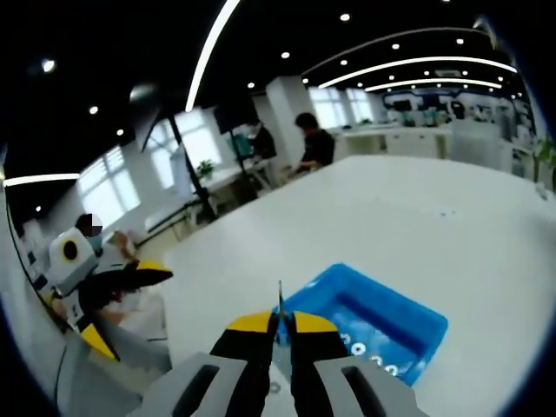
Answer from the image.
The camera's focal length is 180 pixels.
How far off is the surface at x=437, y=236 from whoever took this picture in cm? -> 26
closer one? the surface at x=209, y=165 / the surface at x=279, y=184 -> surface at x=279, y=184
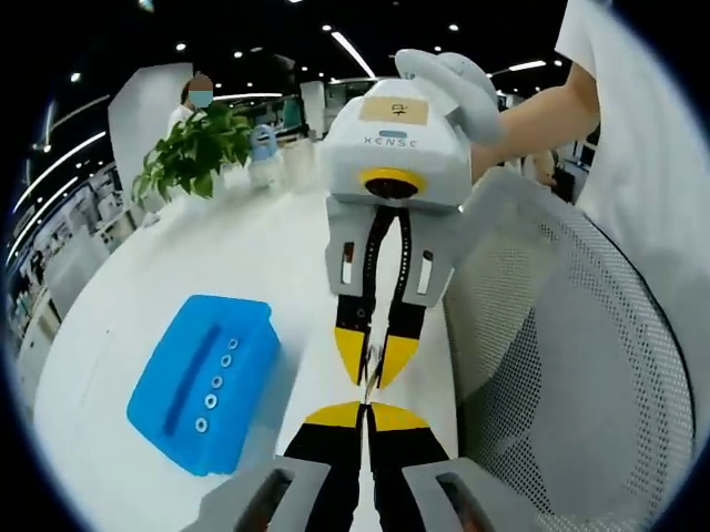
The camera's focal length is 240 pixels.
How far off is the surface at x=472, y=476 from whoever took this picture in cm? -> 5
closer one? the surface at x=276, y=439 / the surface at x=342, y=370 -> surface at x=276, y=439
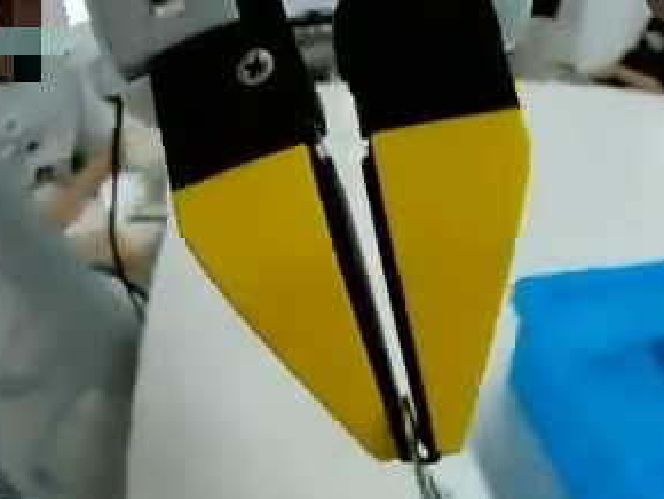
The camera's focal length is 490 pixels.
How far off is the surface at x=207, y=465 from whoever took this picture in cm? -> 19
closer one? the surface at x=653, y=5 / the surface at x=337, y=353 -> surface at x=337, y=353
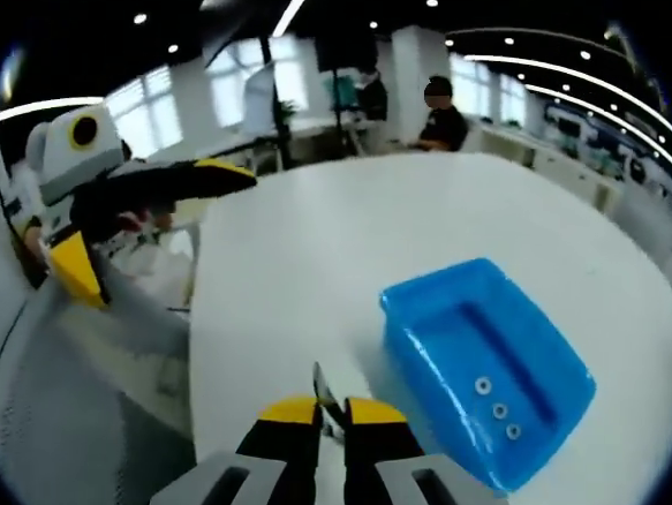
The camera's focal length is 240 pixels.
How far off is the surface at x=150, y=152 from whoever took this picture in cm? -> 288
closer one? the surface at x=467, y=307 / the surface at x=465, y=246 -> surface at x=467, y=307
